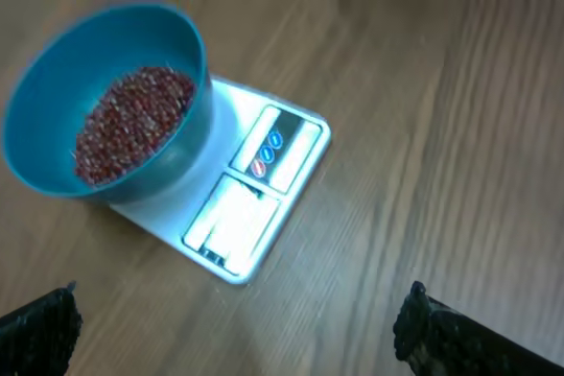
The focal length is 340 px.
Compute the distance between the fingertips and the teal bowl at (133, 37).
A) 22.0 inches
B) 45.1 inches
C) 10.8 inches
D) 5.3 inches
C
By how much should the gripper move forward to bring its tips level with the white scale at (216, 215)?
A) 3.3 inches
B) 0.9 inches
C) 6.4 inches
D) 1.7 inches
C
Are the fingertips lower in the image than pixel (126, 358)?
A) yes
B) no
B
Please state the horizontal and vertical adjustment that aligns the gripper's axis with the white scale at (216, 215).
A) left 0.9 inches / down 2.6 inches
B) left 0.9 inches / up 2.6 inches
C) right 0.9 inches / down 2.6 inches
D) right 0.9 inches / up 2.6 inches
A
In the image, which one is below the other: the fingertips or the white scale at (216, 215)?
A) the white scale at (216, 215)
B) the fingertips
B
